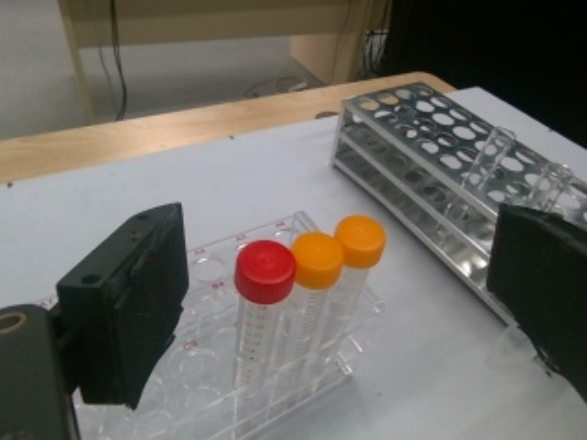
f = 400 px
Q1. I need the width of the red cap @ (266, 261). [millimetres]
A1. Approx. 20 millimetres

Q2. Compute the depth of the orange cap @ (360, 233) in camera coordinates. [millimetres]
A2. Approx. 159 millimetres

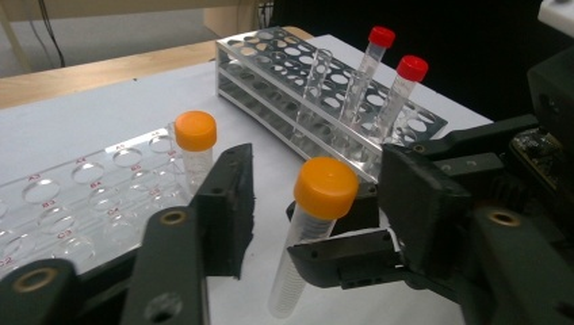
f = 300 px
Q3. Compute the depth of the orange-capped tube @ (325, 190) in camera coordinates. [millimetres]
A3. Approx. 95 millimetres

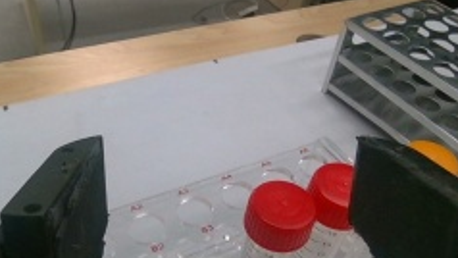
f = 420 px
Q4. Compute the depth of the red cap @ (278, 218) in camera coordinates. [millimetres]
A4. Approx. 123 millimetres

